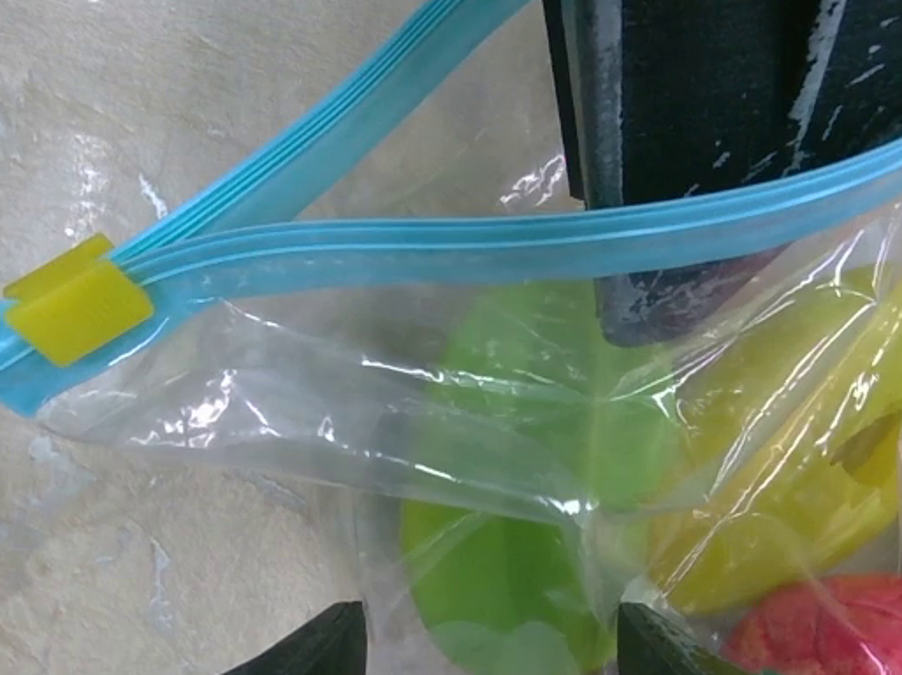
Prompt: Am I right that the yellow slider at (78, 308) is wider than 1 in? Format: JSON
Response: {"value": false}

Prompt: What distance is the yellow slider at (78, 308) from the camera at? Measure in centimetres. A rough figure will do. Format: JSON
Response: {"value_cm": 9}

